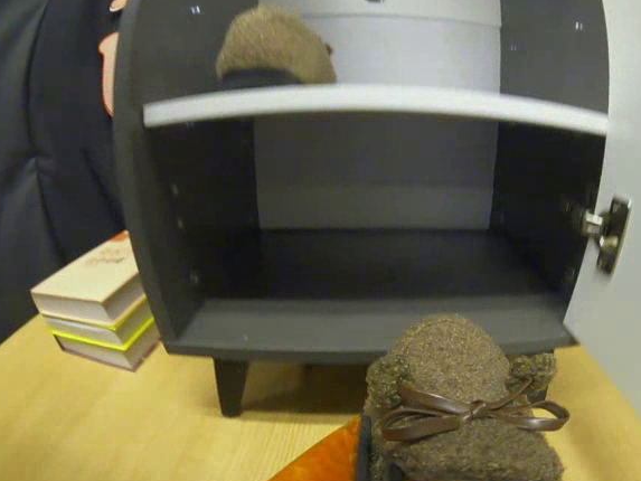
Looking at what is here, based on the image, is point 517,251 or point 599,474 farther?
point 517,251

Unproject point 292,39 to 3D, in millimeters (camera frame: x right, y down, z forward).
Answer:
(-27, -171, 233)

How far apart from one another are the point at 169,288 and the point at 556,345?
0.293 metres

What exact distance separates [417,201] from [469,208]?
7.2cm

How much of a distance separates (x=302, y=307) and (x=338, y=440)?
184mm

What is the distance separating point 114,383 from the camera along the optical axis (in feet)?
1.176

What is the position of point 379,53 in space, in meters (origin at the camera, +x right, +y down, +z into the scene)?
(0.066, -0.283, 0.417)

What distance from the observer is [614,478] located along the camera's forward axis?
0.537 feet

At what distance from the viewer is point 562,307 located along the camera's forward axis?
0.255m

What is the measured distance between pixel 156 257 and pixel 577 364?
0.448 m

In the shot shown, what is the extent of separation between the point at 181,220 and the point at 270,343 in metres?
0.130

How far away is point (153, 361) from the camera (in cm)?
40.0

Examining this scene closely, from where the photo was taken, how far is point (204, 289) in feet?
1.033

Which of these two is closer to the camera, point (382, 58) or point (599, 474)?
point (599, 474)

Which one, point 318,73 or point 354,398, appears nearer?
point 318,73

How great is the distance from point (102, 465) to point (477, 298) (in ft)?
1.314

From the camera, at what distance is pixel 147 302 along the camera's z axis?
0.421 metres

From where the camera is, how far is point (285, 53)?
232 millimetres

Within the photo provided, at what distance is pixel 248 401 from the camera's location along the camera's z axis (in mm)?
331

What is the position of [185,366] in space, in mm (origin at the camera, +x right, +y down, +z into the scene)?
(-166, 164, 390)

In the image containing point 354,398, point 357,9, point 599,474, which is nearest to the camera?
point 599,474

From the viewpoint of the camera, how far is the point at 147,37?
0.194 meters

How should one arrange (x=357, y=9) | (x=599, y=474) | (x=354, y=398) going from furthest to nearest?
(x=357, y=9) → (x=354, y=398) → (x=599, y=474)
